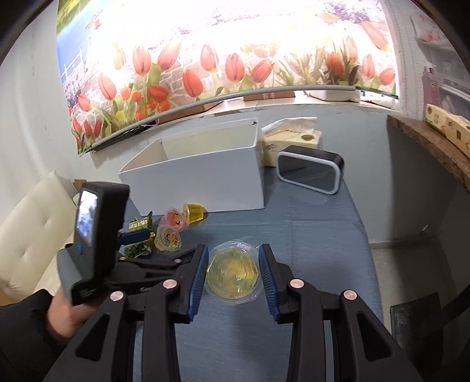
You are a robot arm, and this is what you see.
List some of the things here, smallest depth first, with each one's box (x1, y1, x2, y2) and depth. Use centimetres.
white box: [119, 119, 264, 215]; 28.3 cm
tissue box: [263, 130, 321, 167]; 39.6 cm
white box: [306, 86, 360, 103]; 44.3 cm

